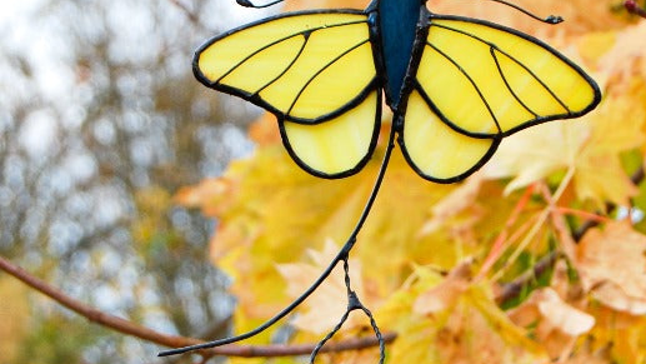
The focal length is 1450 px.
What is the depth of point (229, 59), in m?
0.46
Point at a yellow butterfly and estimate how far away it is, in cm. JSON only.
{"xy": [404, 73], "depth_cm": 45.9}
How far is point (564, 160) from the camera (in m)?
0.72
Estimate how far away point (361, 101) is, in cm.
46.4
